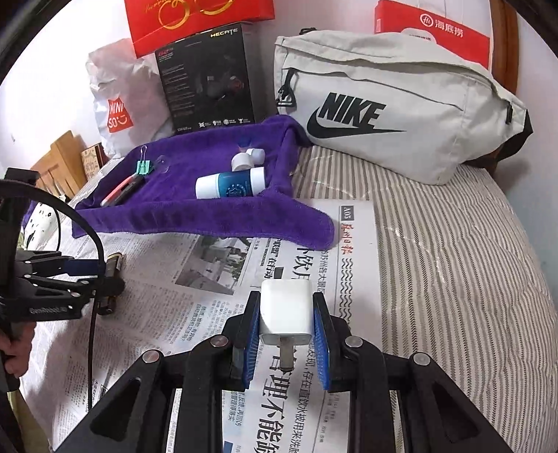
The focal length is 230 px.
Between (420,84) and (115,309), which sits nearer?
(115,309)

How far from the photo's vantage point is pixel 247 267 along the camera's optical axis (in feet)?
0.63

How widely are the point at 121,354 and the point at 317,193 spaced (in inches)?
10.25

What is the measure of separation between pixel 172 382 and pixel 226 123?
48.8 cm

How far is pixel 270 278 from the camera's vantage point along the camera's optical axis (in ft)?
0.60

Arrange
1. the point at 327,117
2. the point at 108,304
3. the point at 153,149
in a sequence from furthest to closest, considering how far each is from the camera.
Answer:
the point at 153,149
the point at 327,117
the point at 108,304

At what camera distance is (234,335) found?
0.08 m

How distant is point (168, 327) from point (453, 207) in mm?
335

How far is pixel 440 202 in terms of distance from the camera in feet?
0.75

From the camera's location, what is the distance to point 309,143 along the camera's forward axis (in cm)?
34.4

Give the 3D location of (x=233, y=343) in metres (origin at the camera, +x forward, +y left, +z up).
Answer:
(0.077, 0.018, -0.045)

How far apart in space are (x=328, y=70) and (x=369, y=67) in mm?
61

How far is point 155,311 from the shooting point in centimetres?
16.7

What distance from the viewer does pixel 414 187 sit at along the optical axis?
255mm

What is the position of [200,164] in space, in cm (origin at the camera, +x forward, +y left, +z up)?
(33.7, 12.5, 10.0)

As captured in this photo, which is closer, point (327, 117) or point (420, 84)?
point (420, 84)

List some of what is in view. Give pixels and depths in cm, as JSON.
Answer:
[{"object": "grey bag", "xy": [392, 113], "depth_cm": 22.6}, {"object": "white charger", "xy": [286, 307], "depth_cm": 9.9}, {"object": "striped sheet", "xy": [466, 266], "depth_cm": 16.1}]

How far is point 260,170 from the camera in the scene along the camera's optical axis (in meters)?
0.23
